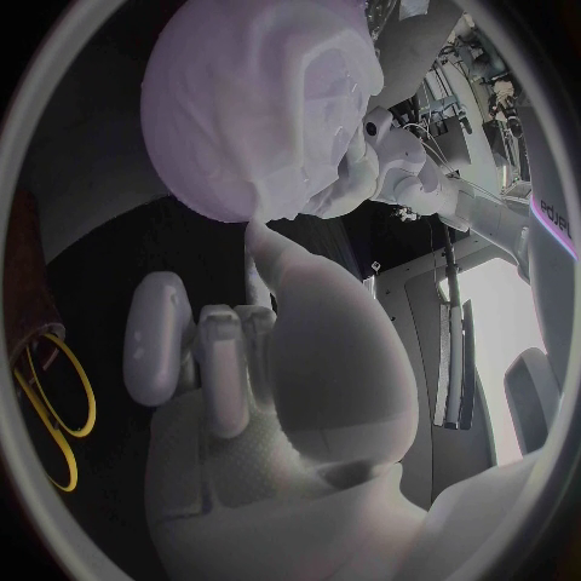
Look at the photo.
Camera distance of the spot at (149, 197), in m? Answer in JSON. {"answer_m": 0.204}
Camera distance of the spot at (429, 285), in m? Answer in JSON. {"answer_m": 1.892}
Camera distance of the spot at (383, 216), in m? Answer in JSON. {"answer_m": 2.328}
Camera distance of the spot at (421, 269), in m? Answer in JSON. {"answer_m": 2.171}
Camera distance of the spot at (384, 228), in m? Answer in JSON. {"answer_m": 2.421}
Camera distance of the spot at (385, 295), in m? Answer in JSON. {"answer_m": 2.428}
